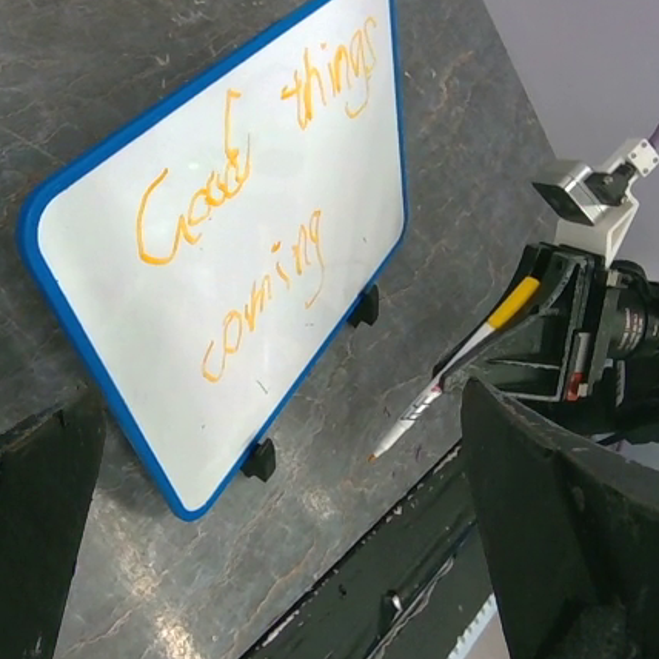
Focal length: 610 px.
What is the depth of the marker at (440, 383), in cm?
43.4
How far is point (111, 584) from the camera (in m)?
0.324
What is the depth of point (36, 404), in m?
0.324
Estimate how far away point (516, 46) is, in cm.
77.3
